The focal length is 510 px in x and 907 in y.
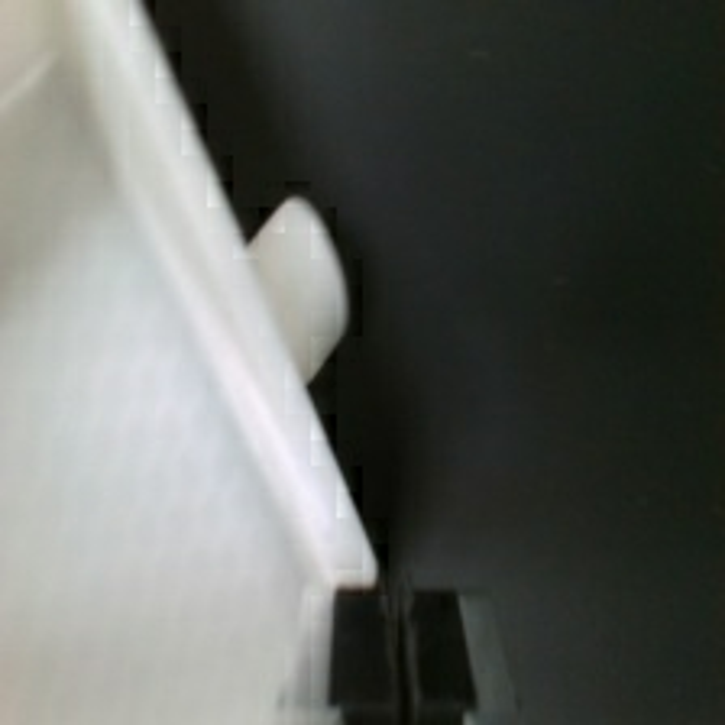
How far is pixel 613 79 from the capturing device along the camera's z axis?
0.11 metres

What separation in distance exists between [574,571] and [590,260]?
43mm

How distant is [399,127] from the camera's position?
11.1 cm

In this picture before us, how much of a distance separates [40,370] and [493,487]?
0.11m

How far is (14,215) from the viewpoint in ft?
0.37

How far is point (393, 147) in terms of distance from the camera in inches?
4.41

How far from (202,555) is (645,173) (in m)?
0.11

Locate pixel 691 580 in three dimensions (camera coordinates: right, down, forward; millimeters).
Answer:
(79, 31, 125)

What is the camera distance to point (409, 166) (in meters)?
0.11

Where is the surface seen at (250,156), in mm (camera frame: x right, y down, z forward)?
(-26, -25, 113)

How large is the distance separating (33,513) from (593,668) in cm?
13.9

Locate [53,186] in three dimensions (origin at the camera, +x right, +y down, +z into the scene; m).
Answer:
(-0.069, -0.021, 0.113)

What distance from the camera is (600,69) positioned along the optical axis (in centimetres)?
10.8

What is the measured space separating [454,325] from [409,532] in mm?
31

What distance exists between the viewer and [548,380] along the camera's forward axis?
0.390ft

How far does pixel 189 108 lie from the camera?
11.1 cm

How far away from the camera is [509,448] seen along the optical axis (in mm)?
122

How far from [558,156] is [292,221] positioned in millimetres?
58
